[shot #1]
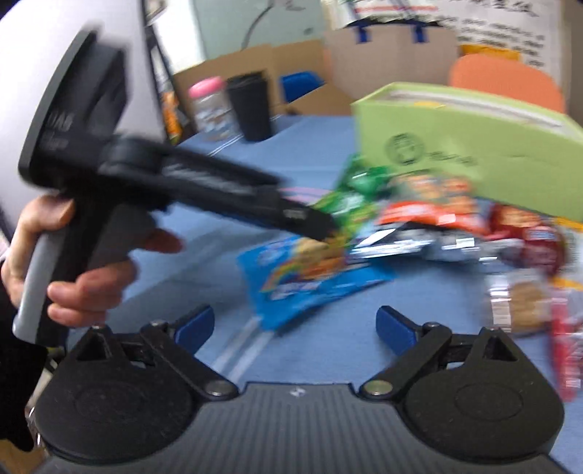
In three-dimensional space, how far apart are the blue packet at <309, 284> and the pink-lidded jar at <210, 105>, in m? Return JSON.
{"answer_m": 0.461}

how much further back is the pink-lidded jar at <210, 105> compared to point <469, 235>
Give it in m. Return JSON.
{"answer_m": 0.311}

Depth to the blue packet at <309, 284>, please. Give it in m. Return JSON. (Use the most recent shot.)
{"answer_m": 0.170}

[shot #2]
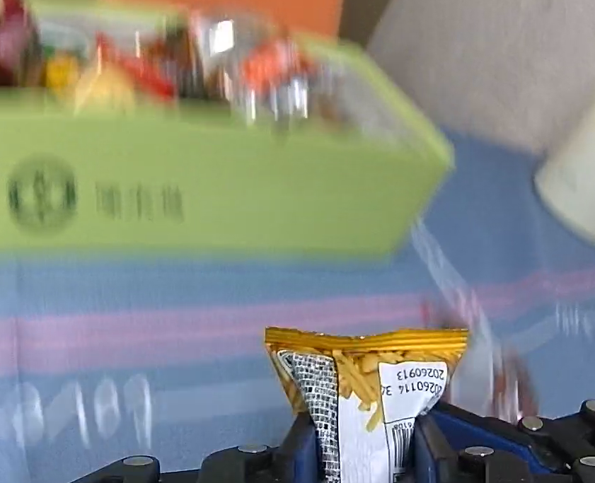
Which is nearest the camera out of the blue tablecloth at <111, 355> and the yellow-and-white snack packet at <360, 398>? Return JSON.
{"answer": "yellow-and-white snack packet"}

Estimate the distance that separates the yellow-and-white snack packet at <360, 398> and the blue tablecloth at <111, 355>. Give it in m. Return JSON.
{"answer_m": 0.139}

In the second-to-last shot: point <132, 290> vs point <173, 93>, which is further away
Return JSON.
{"answer": "point <173, 93>"}

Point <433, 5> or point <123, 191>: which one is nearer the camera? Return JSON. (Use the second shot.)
{"answer": "point <123, 191>"}

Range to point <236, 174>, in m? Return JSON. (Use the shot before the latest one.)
{"answer_m": 0.112}

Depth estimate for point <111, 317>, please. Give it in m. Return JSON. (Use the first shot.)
{"answer_m": 0.203}

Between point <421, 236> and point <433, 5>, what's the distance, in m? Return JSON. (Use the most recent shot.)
{"answer_m": 0.765}

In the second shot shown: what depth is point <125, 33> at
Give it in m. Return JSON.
{"answer_m": 0.337}

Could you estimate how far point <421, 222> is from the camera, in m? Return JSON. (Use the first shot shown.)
{"answer_m": 0.171}

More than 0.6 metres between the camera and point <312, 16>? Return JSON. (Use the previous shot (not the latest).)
{"answer": true}

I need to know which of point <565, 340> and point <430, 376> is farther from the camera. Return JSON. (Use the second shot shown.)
{"answer": "point <565, 340>"}

